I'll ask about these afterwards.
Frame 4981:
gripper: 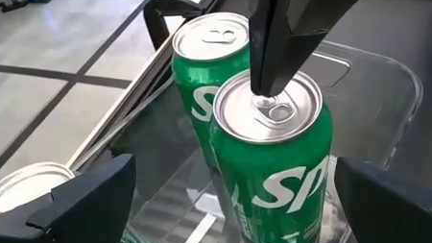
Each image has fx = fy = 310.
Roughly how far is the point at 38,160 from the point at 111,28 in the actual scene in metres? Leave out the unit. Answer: 1.16
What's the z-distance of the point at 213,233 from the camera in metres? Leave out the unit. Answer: 0.25
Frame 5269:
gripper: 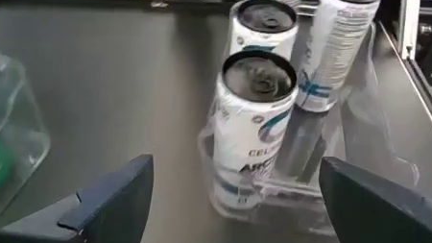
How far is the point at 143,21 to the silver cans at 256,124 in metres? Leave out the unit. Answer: 0.40
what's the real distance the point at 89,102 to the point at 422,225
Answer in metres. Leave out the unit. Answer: 0.41
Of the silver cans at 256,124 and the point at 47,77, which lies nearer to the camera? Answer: silver cans at 256,124
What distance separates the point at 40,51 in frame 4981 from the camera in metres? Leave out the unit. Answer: 2.21
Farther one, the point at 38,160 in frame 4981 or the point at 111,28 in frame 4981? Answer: point at 111,28 in frame 4981
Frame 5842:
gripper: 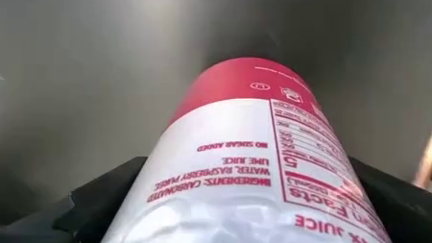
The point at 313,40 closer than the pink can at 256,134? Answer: no
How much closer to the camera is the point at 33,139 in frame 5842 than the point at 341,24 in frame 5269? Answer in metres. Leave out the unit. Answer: 0.10
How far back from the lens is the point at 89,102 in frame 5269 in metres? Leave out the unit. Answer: 0.41
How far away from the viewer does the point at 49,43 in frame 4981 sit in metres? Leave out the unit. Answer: 2.27
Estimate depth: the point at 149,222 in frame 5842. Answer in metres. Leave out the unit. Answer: 0.06
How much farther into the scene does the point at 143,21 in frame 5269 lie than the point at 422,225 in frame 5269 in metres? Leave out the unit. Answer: 0.48
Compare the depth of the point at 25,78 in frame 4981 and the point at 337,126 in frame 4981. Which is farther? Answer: point at 25,78 in frame 4981
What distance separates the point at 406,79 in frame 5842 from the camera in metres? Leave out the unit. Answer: 0.15
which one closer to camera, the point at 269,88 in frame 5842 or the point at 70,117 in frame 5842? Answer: point at 269,88 in frame 5842
